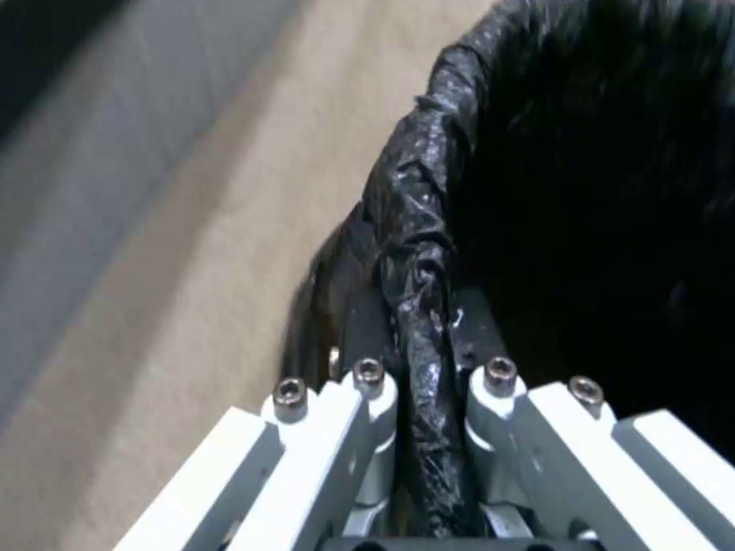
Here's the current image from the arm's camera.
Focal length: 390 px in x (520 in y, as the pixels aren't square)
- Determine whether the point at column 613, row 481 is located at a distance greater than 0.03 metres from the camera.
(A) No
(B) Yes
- (B) Yes
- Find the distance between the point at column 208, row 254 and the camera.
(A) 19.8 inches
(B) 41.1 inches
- (A) 19.8 inches
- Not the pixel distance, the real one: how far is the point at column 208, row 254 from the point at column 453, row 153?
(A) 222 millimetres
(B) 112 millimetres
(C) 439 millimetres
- (C) 439 millimetres
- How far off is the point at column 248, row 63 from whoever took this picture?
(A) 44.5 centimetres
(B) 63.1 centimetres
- (B) 63.1 centimetres
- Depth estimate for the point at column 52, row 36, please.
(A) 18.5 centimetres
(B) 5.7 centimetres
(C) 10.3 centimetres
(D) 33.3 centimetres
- (D) 33.3 centimetres
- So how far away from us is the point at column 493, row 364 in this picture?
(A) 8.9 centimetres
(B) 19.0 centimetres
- (A) 8.9 centimetres
